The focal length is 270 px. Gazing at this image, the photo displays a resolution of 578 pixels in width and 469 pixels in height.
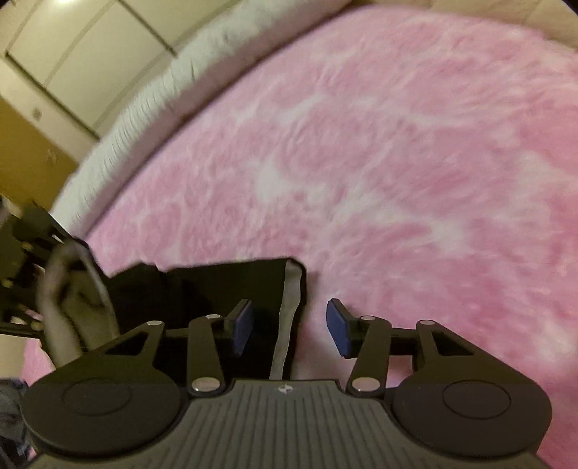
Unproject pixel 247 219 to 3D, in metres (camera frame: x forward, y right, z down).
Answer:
(0.258, -0.035, -0.024)

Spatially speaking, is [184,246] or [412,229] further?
[184,246]

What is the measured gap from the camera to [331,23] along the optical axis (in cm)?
45.3

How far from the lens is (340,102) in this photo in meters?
0.269

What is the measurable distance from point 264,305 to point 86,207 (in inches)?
30.33

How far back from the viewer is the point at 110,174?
60.9cm

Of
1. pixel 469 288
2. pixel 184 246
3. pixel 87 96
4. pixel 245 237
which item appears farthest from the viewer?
pixel 87 96

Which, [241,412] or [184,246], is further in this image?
[184,246]

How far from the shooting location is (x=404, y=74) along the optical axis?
0.231m

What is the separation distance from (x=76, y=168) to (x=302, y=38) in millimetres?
2166

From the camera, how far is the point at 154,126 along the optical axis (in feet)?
1.878

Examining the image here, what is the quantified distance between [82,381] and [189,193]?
0.348m

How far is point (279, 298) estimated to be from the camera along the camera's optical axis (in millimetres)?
160

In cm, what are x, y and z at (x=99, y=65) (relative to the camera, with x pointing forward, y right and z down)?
(123.8, -129.9, -125.3)

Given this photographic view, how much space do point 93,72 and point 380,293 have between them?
2.184m

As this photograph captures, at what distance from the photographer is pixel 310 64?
377mm

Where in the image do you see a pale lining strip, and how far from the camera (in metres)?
(289,307), 0.157 metres

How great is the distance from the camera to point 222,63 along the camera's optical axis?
0.519 meters

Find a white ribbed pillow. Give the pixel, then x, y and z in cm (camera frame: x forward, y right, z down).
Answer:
(162,83), at (54.0, -30.5, -40.4)
